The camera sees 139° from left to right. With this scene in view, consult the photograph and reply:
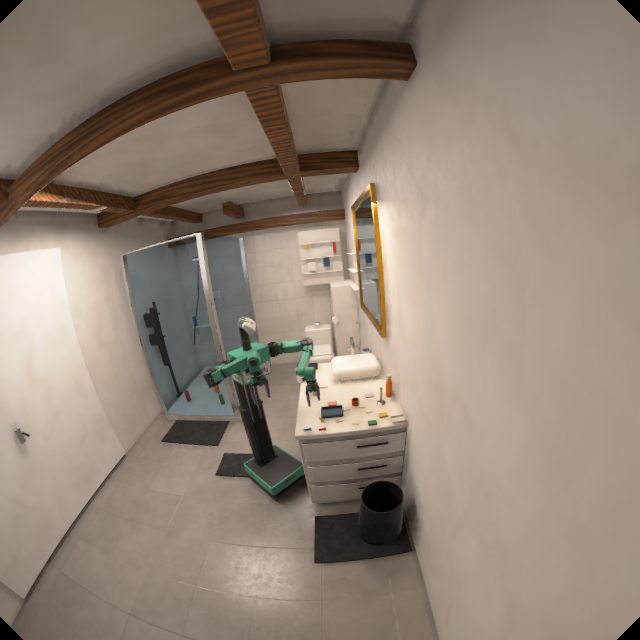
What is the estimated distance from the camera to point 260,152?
6.559ft

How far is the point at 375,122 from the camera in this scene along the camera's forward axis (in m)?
1.41

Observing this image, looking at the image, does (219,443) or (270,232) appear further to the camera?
(270,232)

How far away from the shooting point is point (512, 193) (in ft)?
1.51

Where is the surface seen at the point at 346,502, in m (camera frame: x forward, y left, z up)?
(1.848, -0.224, -1.544)

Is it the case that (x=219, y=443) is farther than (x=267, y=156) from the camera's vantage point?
Yes

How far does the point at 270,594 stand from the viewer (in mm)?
1040

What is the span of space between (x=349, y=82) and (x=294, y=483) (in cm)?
295.7

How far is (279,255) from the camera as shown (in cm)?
434.9

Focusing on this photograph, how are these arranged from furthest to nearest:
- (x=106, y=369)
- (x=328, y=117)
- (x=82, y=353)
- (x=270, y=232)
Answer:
(x=270, y=232)
(x=106, y=369)
(x=82, y=353)
(x=328, y=117)

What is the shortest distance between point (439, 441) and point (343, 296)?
9.418ft

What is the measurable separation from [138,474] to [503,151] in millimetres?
3670

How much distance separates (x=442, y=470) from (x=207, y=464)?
2.40m

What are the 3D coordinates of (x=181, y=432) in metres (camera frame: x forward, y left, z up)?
(2.878, 1.800, -1.462)

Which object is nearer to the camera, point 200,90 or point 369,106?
point 200,90

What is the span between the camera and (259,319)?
4645mm

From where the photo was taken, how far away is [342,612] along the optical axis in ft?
2.93

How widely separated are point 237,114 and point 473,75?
142.5cm

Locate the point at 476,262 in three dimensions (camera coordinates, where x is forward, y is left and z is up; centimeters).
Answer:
(69.7, -48.1, 17.7)

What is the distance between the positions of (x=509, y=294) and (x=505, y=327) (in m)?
0.09

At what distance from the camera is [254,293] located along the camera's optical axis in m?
4.52

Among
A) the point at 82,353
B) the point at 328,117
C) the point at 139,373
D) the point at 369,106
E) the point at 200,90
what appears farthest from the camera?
the point at 139,373

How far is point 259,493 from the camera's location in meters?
2.00
